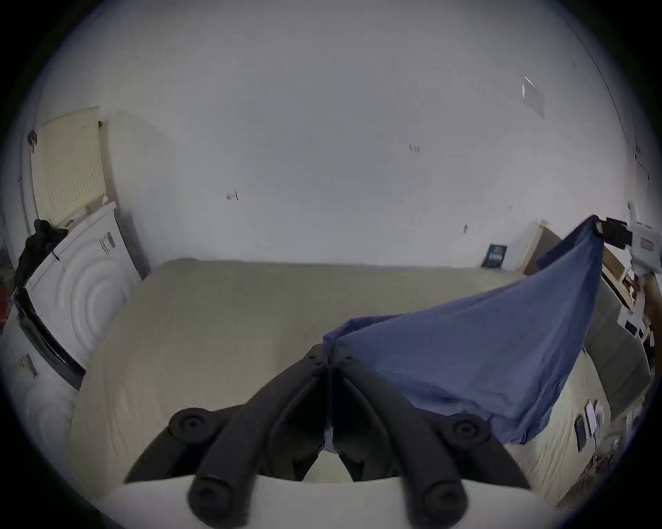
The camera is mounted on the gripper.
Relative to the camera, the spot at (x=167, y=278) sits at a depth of 24.3 inches.
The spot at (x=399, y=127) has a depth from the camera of 20.3 inches.
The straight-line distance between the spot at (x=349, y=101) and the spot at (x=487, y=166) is 24.0 inches.
